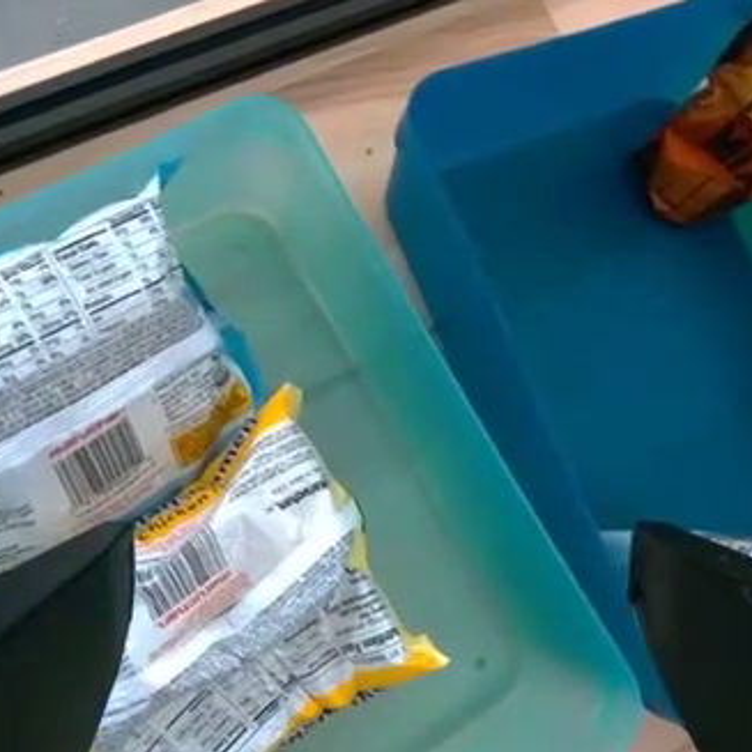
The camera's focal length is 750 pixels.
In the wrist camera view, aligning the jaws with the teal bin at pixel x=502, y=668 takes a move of 6.5 centimeters to the right and 14.6 centimeters down.
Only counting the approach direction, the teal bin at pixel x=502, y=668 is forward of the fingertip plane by 15.8 centimeters.
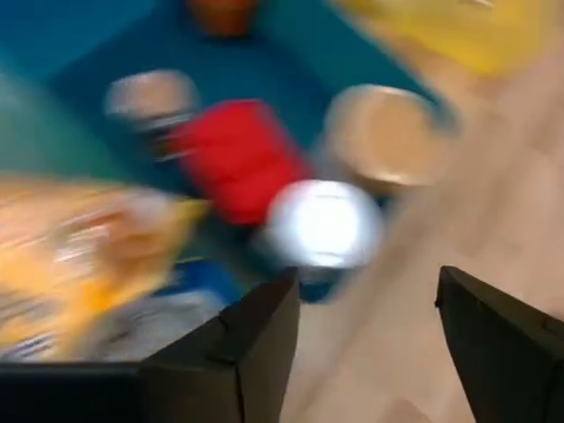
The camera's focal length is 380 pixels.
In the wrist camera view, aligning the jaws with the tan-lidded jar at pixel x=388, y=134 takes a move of 1.7 centimeters to the right and 2.6 centimeters up.
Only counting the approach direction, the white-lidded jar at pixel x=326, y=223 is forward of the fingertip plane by 7.7 centimeters.
